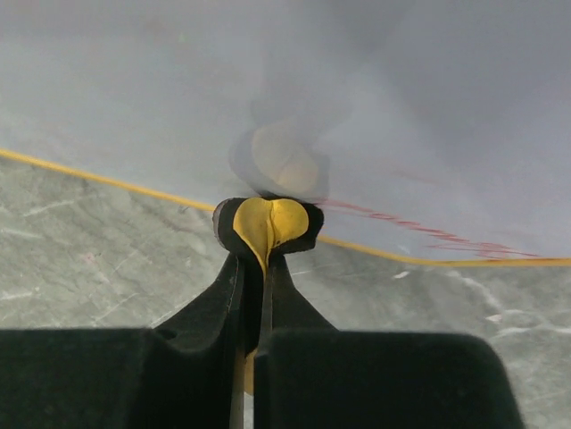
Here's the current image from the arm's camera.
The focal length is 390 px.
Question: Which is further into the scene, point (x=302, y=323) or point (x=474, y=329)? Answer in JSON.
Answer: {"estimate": "point (x=474, y=329)"}

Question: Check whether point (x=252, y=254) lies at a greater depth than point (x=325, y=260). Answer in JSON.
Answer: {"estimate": false}

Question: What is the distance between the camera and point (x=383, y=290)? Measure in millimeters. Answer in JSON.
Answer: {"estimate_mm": 238}

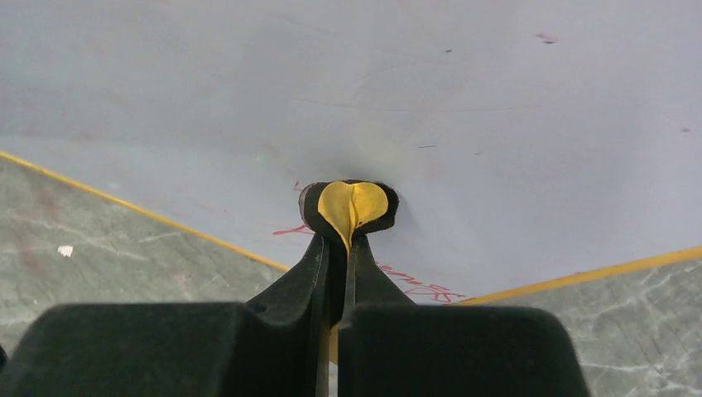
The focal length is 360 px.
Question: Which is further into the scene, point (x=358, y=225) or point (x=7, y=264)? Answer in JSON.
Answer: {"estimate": "point (x=7, y=264)"}

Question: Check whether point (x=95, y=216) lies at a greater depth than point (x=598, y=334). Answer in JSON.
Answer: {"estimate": false}

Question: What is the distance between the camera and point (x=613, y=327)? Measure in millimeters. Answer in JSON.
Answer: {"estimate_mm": 324}

